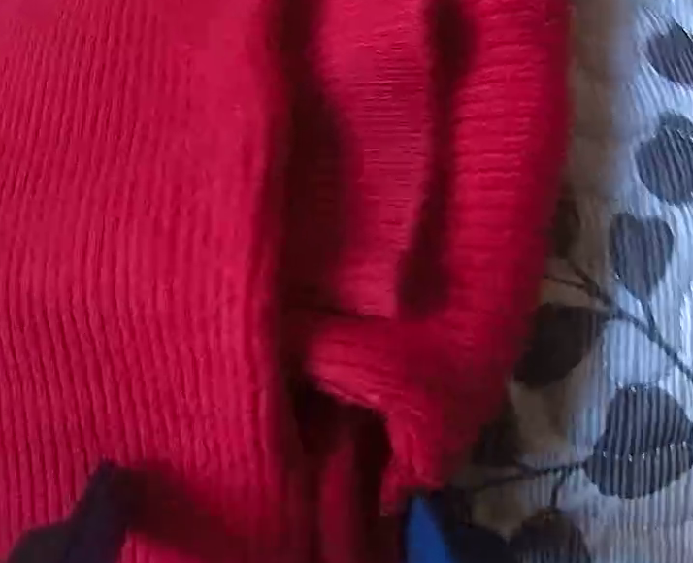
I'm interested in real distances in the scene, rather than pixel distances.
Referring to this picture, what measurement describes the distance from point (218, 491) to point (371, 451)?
0.029 metres

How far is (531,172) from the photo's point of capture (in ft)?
0.346

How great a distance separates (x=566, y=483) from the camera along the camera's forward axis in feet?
0.366

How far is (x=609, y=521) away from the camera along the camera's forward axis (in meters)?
0.108

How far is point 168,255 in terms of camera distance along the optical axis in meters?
0.112

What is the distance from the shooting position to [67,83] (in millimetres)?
134

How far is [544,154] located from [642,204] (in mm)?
30

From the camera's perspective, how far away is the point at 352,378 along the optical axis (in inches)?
3.89

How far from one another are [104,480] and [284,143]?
73 millimetres

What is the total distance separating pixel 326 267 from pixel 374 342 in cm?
1.7

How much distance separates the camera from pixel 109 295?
114mm

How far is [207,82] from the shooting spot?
0.401 ft

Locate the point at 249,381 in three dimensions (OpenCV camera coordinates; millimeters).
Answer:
(-17, 18, 103)

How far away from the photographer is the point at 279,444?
102 millimetres

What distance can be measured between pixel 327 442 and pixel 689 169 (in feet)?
0.323

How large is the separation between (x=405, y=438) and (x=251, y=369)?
0.029m

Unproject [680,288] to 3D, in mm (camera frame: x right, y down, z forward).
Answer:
(71, 0, 112)

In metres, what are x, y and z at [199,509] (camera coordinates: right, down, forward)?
(-0.027, 0.043, 0.104)
